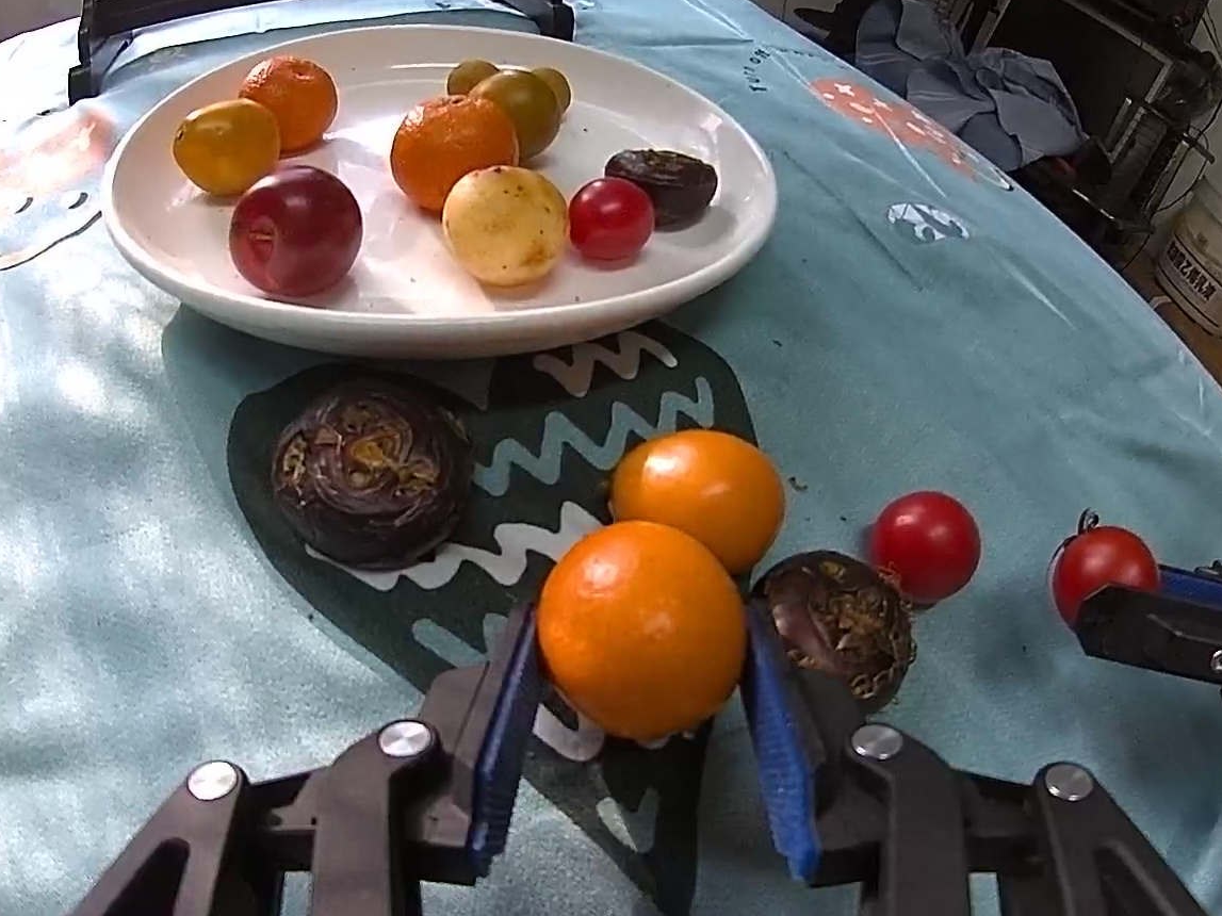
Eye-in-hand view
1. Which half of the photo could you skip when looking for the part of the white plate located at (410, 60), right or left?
right
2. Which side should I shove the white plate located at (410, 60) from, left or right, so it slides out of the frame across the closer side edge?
right
